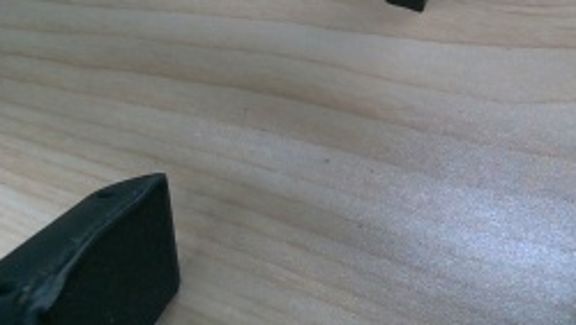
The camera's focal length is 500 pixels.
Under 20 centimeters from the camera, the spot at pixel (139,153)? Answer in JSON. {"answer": true}
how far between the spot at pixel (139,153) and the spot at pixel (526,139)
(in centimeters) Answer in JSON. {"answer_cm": 11.4}
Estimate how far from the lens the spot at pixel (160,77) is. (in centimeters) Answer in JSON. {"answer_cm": 16.9}
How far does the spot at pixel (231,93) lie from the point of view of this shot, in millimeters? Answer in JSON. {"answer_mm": 162}
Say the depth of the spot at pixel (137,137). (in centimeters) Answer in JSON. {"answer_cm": 16.1}
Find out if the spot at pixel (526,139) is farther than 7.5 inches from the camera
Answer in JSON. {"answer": false}
